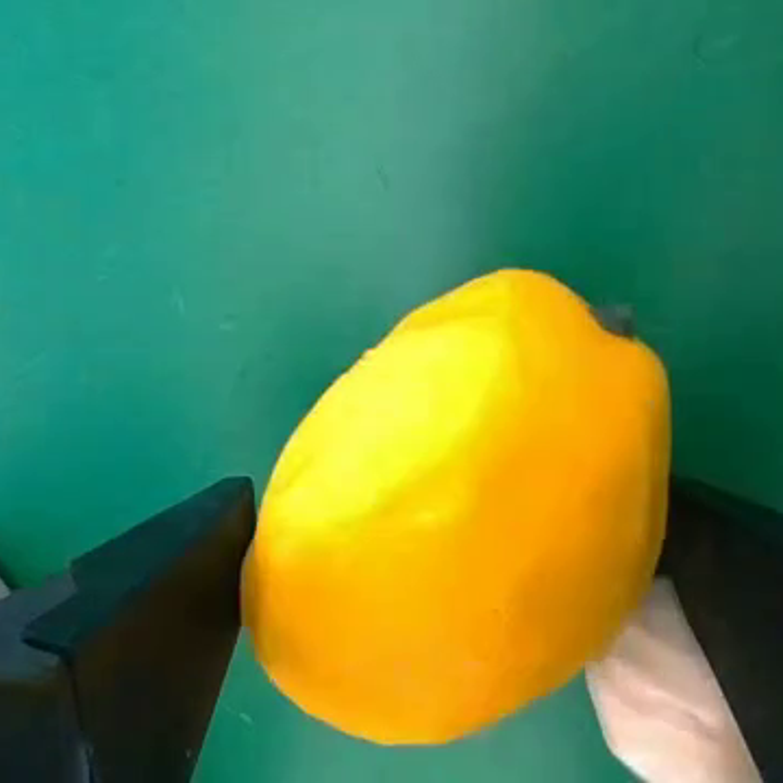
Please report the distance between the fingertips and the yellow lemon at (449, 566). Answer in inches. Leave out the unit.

1.1

